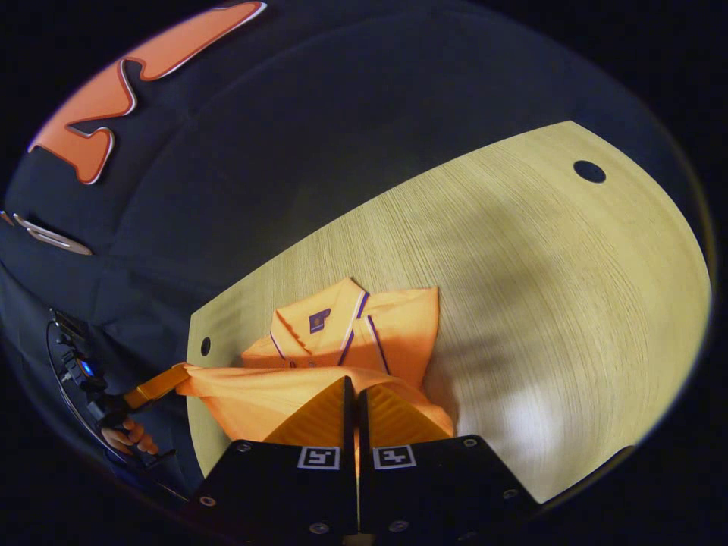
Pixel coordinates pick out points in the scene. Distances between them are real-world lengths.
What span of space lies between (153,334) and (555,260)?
1023 millimetres

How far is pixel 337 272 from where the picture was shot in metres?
0.35

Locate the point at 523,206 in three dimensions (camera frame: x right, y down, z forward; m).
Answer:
(0.198, -0.093, 0.243)

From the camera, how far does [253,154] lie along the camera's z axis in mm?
253

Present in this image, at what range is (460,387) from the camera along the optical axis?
0.641ft

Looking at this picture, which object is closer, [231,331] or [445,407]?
[445,407]

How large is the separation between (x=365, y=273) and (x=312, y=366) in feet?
0.51

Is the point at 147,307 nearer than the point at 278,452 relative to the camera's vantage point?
No

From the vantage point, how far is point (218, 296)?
539 millimetres

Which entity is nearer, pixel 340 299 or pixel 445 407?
pixel 445 407

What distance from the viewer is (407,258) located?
30.0cm

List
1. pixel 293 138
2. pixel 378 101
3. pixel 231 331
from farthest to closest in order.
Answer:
pixel 231 331 → pixel 293 138 → pixel 378 101

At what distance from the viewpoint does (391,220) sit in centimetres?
34.3

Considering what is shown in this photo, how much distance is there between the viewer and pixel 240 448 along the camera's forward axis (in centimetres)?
5.6

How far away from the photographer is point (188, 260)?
0.40 m

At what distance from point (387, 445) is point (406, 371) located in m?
0.16

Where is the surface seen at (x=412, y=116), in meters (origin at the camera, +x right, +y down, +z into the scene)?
(0.066, -0.230, 0.249)

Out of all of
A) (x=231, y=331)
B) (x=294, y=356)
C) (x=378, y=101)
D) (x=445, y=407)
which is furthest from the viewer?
(x=231, y=331)

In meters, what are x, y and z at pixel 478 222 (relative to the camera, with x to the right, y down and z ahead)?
(0.141, -0.070, 0.268)

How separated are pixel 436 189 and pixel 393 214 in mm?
77

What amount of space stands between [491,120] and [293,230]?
0.39 m

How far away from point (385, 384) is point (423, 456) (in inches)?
3.25

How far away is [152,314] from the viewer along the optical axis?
54.2cm
